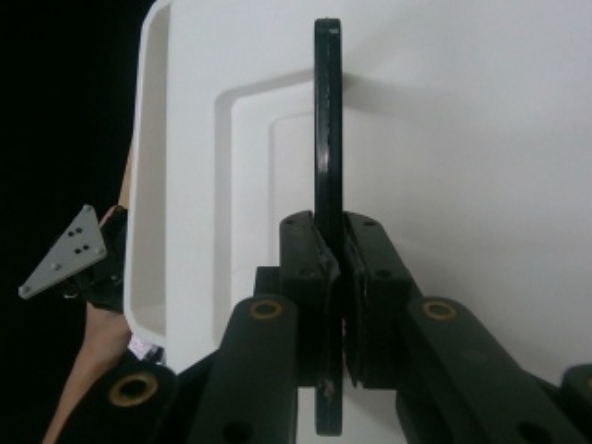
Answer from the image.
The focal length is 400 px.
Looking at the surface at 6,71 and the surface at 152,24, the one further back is the surface at 6,71.
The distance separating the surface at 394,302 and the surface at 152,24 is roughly 30 centimeters.
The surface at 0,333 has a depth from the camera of 104 centimeters.
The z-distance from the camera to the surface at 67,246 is 34 centimeters.
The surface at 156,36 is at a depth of 30 centimeters.
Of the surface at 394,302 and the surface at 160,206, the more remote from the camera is the surface at 160,206.
